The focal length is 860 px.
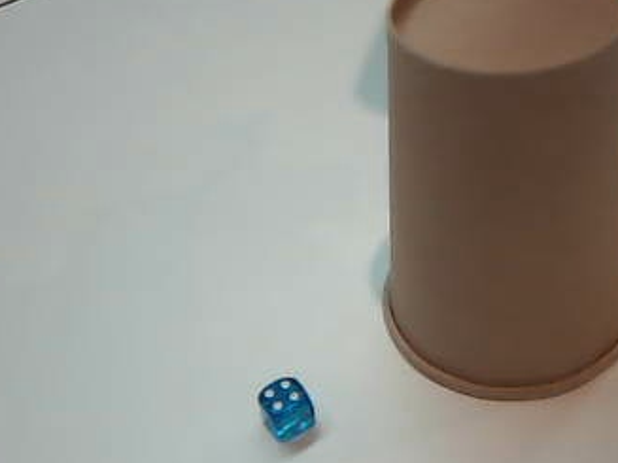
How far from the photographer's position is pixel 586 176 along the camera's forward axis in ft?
0.605

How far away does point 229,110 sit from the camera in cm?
33.8

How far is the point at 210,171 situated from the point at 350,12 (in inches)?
4.36

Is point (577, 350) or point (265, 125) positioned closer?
point (577, 350)

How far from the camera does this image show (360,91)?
33.5 centimetres

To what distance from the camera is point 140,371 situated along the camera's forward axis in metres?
0.250

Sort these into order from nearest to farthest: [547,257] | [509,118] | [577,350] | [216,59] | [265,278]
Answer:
[509,118] < [547,257] < [577,350] < [265,278] < [216,59]

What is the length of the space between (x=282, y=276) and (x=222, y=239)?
1.13 inches

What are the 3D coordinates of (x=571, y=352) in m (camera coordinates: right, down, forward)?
(0.067, 0.031, 0.214)

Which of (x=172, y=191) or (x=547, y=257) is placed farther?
(x=172, y=191)

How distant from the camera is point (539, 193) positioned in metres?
0.183

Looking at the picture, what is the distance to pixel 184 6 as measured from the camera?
0.402 metres

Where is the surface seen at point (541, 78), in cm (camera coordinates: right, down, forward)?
(4.5, -3.0, 16.8)

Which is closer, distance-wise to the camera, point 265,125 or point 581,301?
point 581,301

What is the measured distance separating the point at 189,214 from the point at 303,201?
0.127ft

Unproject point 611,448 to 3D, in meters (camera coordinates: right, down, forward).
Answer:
(0.075, 0.054, 0.206)

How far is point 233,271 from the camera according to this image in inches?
10.78

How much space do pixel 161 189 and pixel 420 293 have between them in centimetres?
12.4

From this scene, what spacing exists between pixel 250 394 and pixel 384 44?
0.176 m

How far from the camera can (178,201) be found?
30.3 cm

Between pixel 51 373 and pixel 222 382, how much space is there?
52 millimetres

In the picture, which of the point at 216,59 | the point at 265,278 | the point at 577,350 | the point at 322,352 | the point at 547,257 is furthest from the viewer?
the point at 216,59

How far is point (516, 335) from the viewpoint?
208mm
